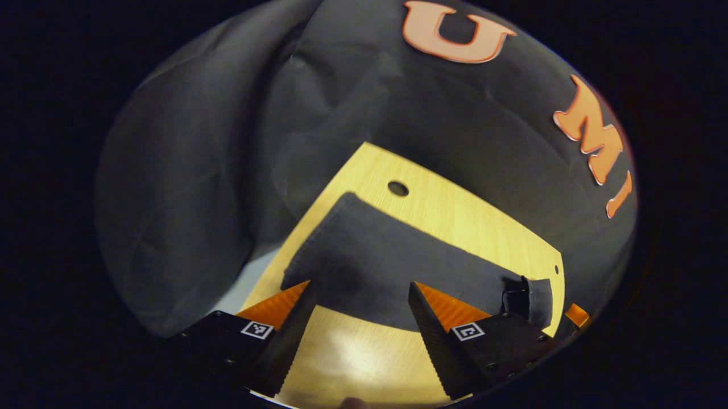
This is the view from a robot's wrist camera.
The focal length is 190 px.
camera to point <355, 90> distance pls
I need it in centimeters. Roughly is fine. 43 centimeters
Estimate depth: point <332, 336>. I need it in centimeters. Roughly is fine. 20 centimeters
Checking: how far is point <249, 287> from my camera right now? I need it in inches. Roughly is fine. 33 inches
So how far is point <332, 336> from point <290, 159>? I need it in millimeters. 644 millimeters
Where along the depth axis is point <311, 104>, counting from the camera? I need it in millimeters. 473 millimeters
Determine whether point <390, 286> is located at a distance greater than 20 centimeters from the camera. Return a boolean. true
